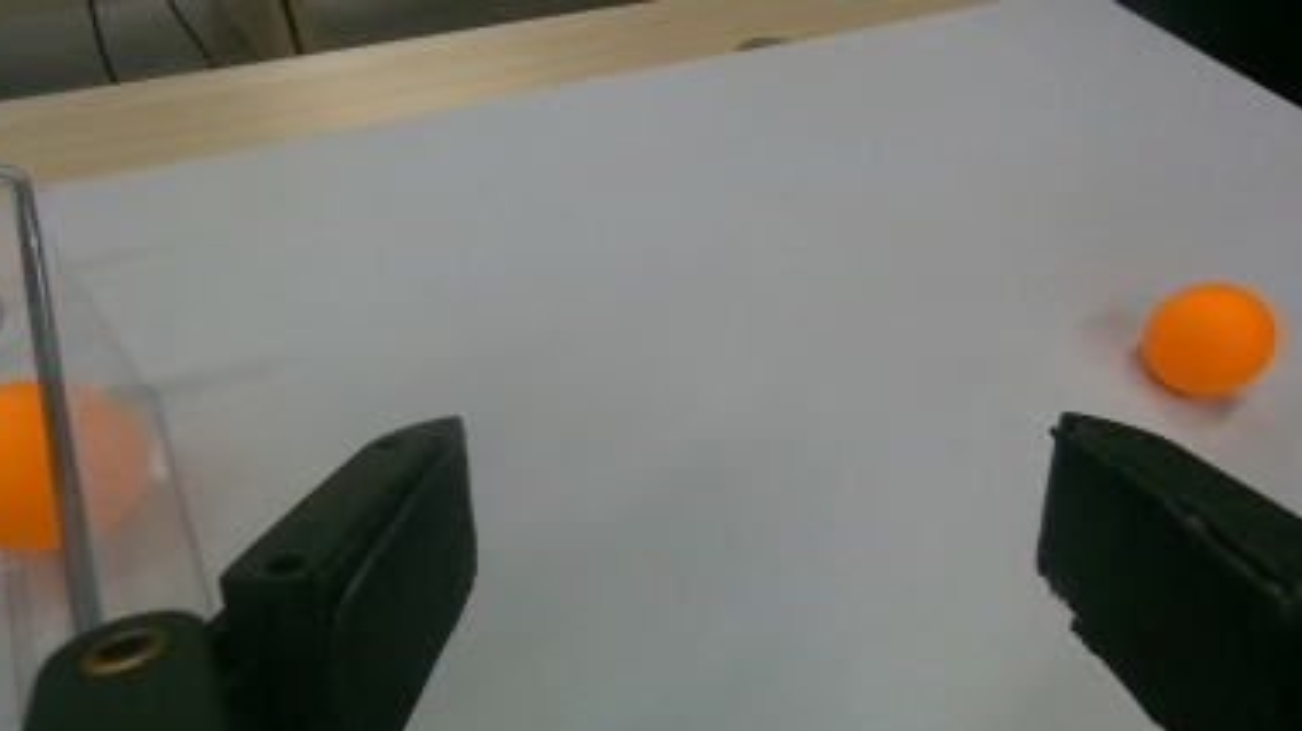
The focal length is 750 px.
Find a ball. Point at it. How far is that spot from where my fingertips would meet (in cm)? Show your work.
Where the fingertips would meet: pixel (747, 461), depth ≈ 11.4 cm
Ball: pixel (1210, 338), depth ≈ 25.3 cm
Ahead = object depth − fingertip depth = 25.3 − 11.4 = 13.9 cm
Right of the fingertips ≈ 17.1 cm
Down from the fingertips ≈ -3.3 cm
Total distance = √(ahead² + right² + down²) = √(13.9² + 17.1² + (-3.3)²) = 22.3 cm
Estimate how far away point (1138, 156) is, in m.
0.379
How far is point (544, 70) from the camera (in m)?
0.389
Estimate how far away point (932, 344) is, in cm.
27.3
